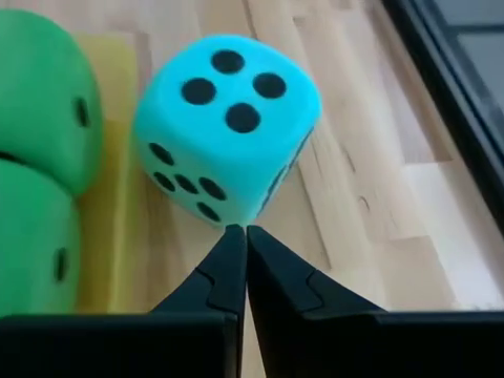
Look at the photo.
Prompt: Teleop here, how wide is the die near (229, 108) so I can set the jaws in centimetres?
Response: 8.3 centimeters.

Prompt: From the camera, how far is the die near (229, 108) in centimetres?
Response: 17.0 centimeters.

